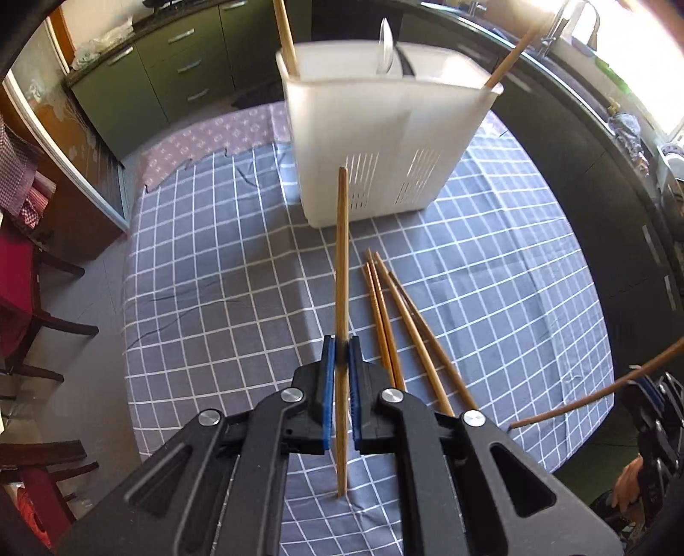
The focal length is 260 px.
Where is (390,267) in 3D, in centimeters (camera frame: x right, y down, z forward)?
(4.6, -1.2, 24.1)

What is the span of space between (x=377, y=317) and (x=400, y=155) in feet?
0.434

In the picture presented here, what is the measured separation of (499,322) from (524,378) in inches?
2.73

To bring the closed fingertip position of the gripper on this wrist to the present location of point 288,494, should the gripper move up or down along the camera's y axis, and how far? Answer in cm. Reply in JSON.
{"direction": "down", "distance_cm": 15.0}

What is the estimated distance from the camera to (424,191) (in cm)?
22.7

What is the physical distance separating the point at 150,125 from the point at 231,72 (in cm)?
58.9

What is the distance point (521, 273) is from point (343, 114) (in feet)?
0.827

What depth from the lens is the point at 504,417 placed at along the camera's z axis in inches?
7.71

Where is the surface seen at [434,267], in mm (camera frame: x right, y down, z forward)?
(91, -12, 243)

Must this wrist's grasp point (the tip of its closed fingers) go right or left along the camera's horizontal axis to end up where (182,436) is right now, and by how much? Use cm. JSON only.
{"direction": "left", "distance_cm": 4.5}

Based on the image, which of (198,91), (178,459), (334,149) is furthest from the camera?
(198,91)

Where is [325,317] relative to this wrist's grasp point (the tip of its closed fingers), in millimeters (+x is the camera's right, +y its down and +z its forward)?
(-12, -3, 92)

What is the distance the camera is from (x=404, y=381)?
0.679ft

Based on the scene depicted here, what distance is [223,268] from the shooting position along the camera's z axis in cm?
23.2

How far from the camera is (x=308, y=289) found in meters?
0.230

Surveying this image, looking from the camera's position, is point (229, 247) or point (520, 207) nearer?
point (229, 247)

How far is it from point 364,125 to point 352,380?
135 mm

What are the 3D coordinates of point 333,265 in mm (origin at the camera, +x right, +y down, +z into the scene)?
(-6, -13, 238)

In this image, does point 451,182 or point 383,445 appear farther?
point 451,182

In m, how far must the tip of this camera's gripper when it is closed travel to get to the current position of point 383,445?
0.067

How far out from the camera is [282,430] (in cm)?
6.5

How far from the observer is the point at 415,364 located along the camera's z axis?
212mm

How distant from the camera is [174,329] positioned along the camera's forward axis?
0.689 feet

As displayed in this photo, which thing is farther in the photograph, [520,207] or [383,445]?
[520,207]

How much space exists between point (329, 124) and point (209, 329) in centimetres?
19.1

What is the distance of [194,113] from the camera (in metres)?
1.231

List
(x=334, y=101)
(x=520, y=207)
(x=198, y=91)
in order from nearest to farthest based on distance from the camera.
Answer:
1. (x=334, y=101)
2. (x=520, y=207)
3. (x=198, y=91)
